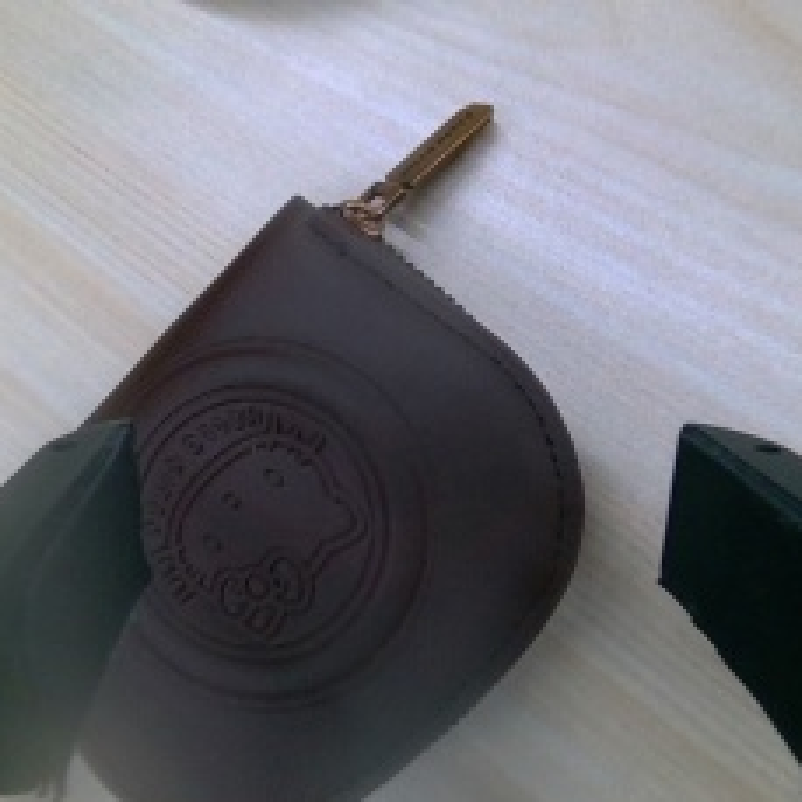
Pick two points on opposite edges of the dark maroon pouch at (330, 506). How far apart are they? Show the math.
True size ≈ 10.7 cm
Edge pixels: (92, 761), (492, 334)
Size in pixels = √((492 − 92)² + (761 − 334)²) = 585 px
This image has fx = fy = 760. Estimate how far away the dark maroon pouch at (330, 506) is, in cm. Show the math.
Distance = focal length × true size ÷ size in pixels = 760 × 10.7 ÷ 585 = 13.9 cm
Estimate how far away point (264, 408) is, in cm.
13.2
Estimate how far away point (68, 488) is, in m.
0.08
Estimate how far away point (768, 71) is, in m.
0.13
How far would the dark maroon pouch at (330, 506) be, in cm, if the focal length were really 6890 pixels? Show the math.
Distance = focal length × true size ÷ size in pixels = 6890 × 10.7 ÷ 585 = 126.0 cm
